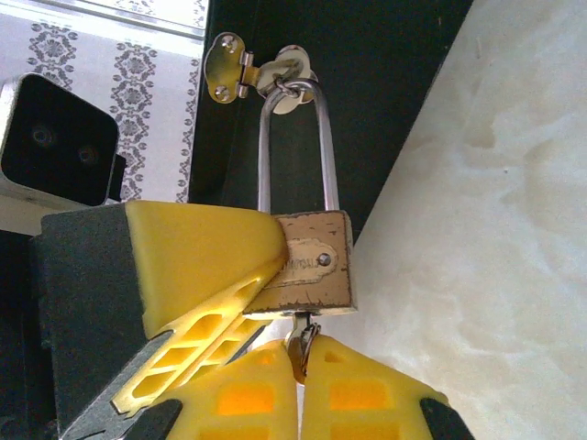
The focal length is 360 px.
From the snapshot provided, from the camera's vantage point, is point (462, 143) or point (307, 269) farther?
point (462, 143)

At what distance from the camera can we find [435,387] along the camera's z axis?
0.399ft

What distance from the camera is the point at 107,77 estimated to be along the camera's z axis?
65.7 centimetres

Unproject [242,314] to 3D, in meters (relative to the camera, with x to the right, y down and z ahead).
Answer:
(-0.014, 0.024, 0.097)

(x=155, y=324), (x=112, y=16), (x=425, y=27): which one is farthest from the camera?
(x=112, y=16)

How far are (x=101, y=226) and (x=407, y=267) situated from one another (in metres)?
0.109

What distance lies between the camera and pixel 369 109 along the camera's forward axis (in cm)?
14.4

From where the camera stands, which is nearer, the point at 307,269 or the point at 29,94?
the point at 307,269

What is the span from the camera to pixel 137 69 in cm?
67.2

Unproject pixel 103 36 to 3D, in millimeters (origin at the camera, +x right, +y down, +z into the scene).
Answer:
(-349, -344, 653)

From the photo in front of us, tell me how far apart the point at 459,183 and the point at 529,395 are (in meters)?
0.064

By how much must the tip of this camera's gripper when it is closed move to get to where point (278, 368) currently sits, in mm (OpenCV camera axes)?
(-4, -6, -19)

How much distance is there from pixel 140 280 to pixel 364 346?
0.400 feet

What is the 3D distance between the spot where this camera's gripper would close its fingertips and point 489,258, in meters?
0.063

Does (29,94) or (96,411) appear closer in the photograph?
(96,411)

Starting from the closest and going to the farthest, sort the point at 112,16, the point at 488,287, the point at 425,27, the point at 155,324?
the point at 155,324
the point at 488,287
the point at 425,27
the point at 112,16

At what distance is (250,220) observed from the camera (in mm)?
91

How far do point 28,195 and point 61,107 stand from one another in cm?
3.7

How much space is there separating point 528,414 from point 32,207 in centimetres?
16.9

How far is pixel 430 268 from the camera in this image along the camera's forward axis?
130 millimetres

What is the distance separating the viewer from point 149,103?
2.227 feet

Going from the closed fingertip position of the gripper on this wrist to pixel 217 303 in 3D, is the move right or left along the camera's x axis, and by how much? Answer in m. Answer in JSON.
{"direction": "left", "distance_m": 0.018}

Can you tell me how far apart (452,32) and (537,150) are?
2.36 inches

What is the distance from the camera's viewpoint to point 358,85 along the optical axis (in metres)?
0.135

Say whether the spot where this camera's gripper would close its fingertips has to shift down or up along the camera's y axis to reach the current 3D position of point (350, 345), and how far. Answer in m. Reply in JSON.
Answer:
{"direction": "down", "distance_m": 0.026}

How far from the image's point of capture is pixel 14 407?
95 mm

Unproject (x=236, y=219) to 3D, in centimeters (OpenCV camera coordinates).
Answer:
(-1.4, -0.1, 8.9)
